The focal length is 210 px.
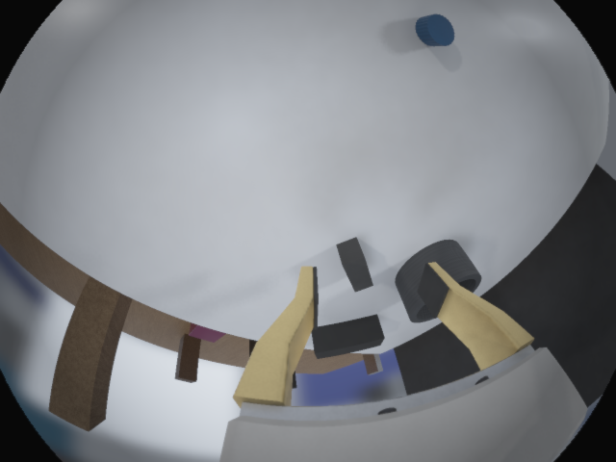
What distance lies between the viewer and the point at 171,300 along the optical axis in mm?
204

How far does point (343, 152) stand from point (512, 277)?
59.8 cm

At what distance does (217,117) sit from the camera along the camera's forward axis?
9.5cm

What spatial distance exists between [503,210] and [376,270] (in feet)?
0.581

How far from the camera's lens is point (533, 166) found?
0.131 m

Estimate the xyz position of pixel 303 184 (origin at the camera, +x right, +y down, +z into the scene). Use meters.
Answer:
(-0.003, -0.029, 0.130)

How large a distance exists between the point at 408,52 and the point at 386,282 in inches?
8.48

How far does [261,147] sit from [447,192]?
0.483 ft

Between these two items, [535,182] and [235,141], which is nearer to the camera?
[235,141]

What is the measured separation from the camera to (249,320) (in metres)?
0.244

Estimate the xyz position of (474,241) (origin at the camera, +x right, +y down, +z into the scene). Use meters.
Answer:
(0.200, 0.012, 0.198)

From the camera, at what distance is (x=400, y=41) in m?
0.073

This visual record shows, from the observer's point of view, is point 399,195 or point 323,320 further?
point 323,320

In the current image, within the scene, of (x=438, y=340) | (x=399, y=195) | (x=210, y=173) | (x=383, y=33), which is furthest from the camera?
(x=438, y=340)

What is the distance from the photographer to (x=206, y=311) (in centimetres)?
22.3

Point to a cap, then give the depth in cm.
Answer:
[431,34], 6.0 cm

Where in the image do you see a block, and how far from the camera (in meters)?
(354, 264), 0.153 meters

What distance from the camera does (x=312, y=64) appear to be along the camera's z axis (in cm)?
8.2

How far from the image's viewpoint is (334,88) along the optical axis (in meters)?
0.092
